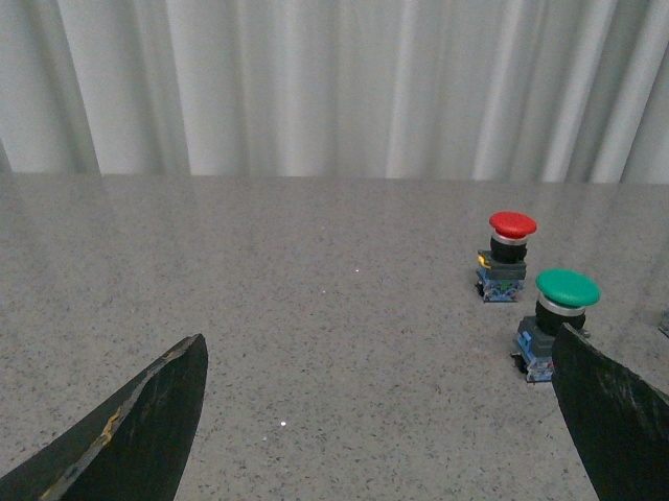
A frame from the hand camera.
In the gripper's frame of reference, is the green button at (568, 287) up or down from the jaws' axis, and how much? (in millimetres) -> 82 mm down
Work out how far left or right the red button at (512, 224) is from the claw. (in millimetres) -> 141 mm right
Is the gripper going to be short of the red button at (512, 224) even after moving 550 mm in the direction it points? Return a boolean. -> False
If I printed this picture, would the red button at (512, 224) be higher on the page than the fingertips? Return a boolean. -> True
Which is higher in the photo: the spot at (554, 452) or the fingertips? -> The fingertips
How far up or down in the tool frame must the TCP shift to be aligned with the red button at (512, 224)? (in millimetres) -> 81 mm down
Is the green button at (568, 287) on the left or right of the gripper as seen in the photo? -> Right
